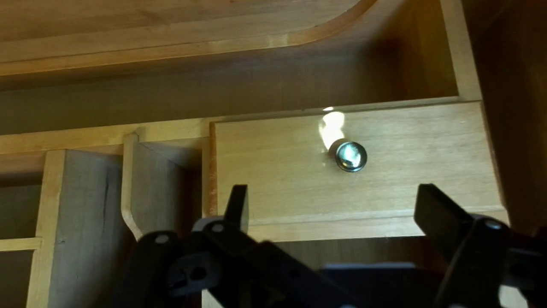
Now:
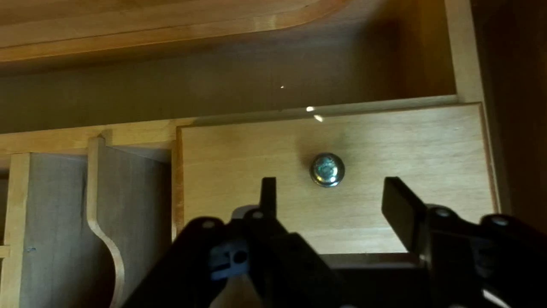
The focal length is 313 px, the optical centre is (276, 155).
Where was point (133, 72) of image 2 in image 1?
[150, 85]
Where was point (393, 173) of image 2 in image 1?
[408, 161]
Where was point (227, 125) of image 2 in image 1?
[258, 120]
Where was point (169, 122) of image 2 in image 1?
[200, 121]
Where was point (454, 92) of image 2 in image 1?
[456, 94]
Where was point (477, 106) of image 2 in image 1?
[478, 103]
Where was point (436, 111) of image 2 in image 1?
[443, 107]
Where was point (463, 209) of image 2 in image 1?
[472, 191]
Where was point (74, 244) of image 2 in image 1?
[97, 242]
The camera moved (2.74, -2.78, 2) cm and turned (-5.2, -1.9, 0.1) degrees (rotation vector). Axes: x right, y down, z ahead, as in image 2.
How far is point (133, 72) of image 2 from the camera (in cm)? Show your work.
Same point in image 1: (150, 85)
Lens distortion: small
With the camera's turn undone = (150, 85) rotated by (5.2, 1.9, -0.1) degrees = (159, 56)
Disparity in x = 159 - 133 = 26 px
Pixels from centre = 159 - 276 = -117 px
Depth = (focal length * move right - pixels from centre * move ahead) / disparity = (313 * 2.74 - (-117) * 2) / 26 = (857.62 - (-234)) / 26 = 1091.62 / 26 = 42.0 cm
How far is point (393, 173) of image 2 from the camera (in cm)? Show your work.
Same point in image 1: (408, 161)
Lens distortion: small
With the camera's turn undone = (408, 161) rotated by (5.2, 1.9, -0.1) degrees = (421, 132)
Disparity in y = 132 - 173 = -41 px
Pixels from centre = 132 - 155 = -23 px
Depth = (focal length * move down - pixels from centre * move ahead) / disparity = (313 * (-2.78) - (-23) * 2) / (-41) = (-870.14 - (-46)) / (-41) = -824.14 / (-41) = 20.1 cm
